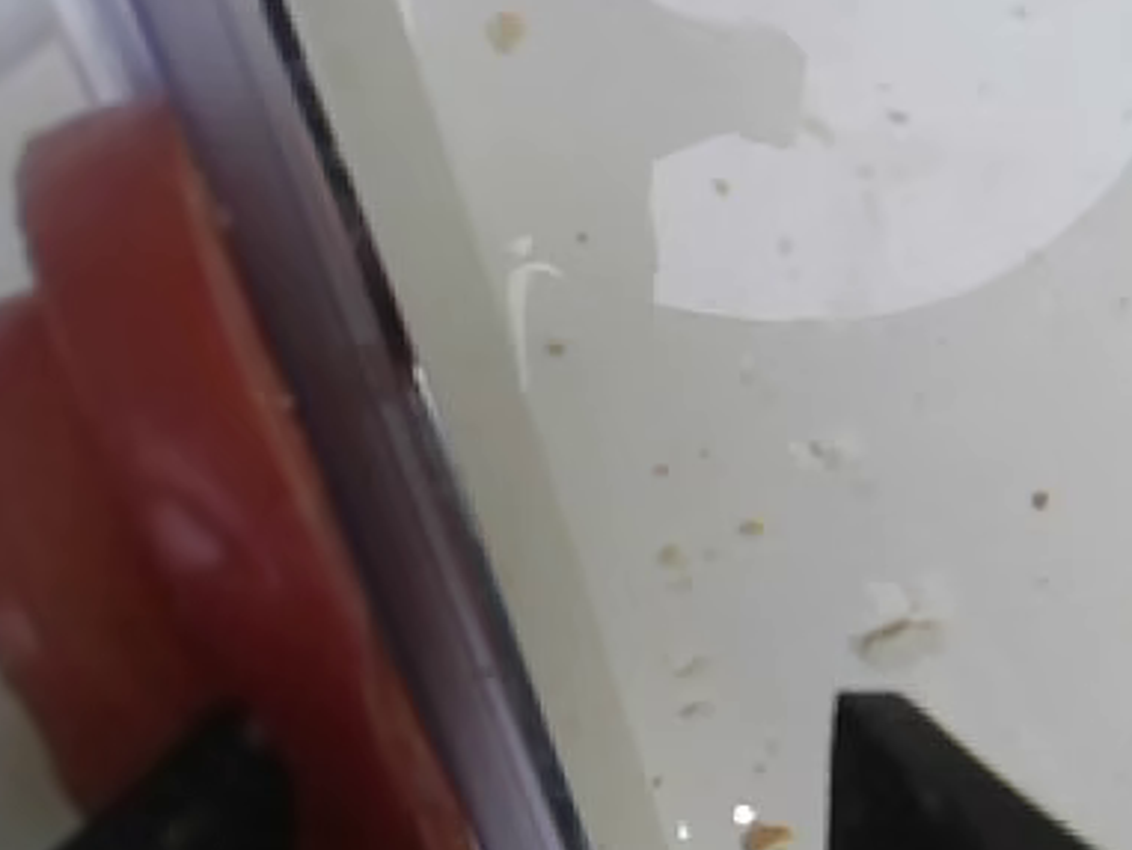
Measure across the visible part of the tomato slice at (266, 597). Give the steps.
True size: about 1.2 cm
Opposite edges: (190, 629), (350, 564)
Size in the image = sqrt((350 - 190)^2 + (629 - 564)^2) = 173 px
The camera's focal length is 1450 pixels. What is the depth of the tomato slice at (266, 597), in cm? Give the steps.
Distance from the camera = focal length * true size / size in the image = 1450 * 1.2 / 173 = 10.1 cm
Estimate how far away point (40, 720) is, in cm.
11.4
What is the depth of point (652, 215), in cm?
15.9
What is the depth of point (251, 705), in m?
0.11
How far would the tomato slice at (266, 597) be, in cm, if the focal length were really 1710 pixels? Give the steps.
Distance from the camera = focal length * true size / size in the image = 1710 * 1.2 / 173 = 11.9 cm
